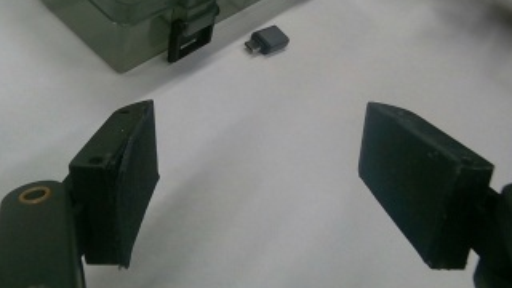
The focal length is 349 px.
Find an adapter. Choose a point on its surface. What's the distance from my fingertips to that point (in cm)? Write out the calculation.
Where the fingertips would meet: pixel (254, 127), depth ≈ 11.2 cm
Adapter: pixel (266, 40), depth ≈ 19.6 cm
Forward = object depth - fingertip depth = 19.6 - 11.2 = 8.4 cm
Right of the fingertips ≈ 1.4 cm
Down from the fingertips ≈ -4.8 cm
Distance = √(forward² + right² + down²) = √(8.4² + 1.4² + (-4.8)²) = 9.8 cm
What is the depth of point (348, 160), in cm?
17.2
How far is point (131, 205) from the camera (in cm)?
7.8
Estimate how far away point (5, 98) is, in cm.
14.1
